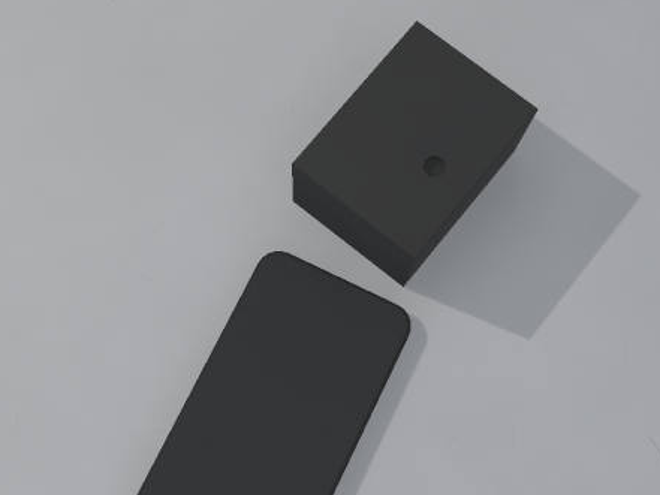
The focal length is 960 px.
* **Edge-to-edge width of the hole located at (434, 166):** 9 millimetres
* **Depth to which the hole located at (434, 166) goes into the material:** 3 millimetres
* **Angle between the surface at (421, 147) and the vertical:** 90°
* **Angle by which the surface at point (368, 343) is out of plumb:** 90°
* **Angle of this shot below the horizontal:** 73°
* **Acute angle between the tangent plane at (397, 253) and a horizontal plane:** 89°
